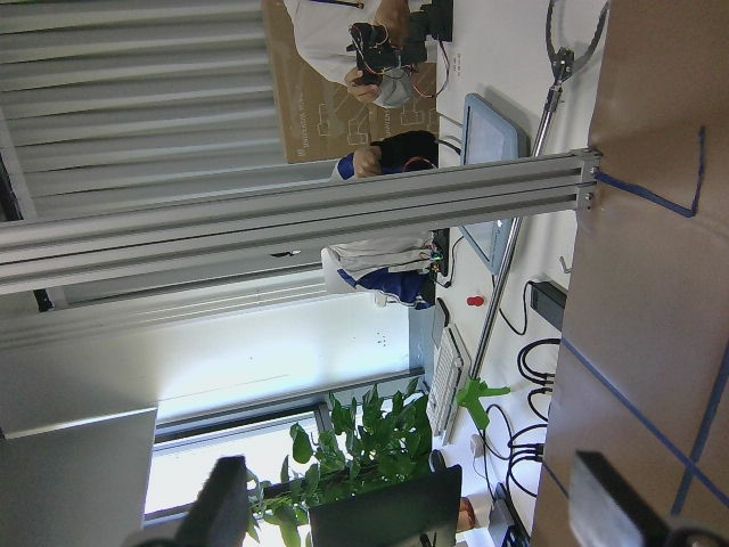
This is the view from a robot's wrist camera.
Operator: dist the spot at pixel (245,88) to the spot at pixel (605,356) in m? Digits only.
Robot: 2.981
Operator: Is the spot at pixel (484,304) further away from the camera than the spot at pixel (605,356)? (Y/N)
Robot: Y.
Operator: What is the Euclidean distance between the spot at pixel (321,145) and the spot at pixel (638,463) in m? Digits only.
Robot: 2.576
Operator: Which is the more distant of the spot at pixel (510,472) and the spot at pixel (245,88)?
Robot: spot at pixel (245,88)
